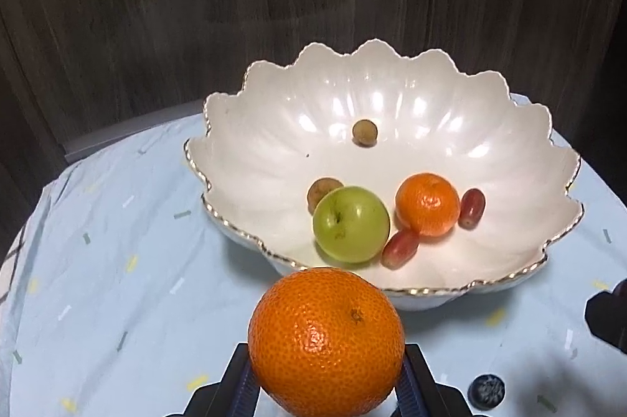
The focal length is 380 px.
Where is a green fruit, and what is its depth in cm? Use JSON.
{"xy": [350, 222], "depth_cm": 22.3}
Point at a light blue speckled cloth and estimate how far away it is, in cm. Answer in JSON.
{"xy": [129, 309], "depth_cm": 23.7}
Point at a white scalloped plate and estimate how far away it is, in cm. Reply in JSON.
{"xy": [277, 135], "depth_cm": 31.9}
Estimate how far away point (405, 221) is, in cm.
25.3
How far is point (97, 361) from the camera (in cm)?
21.2
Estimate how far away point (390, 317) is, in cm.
10.8
